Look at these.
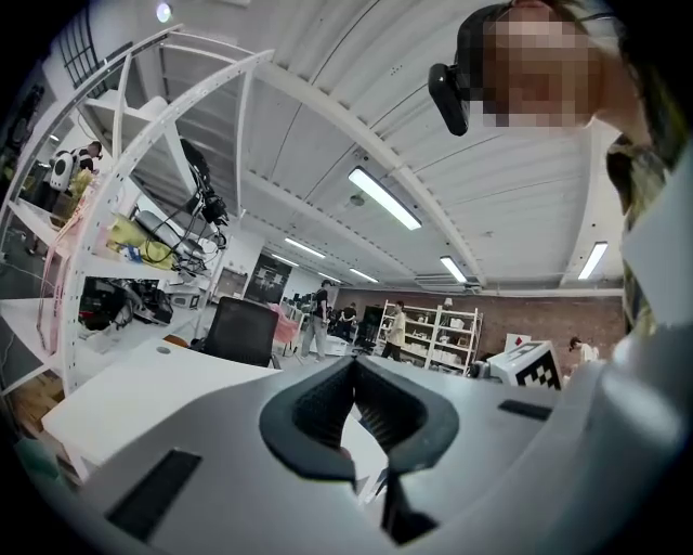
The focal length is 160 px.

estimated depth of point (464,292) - 4.03 m
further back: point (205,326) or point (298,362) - point (298,362)
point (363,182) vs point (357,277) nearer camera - point (363,182)
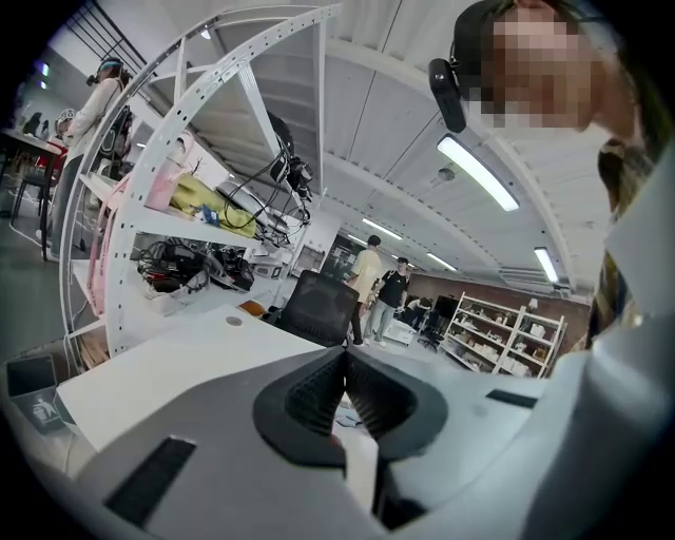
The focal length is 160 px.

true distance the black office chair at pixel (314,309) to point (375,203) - 3.36 m
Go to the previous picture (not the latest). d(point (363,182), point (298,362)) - 3.10 m
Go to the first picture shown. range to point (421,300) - 4.80 m
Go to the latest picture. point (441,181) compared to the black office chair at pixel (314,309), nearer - the black office chair at pixel (314,309)
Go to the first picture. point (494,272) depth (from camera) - 3.14 m
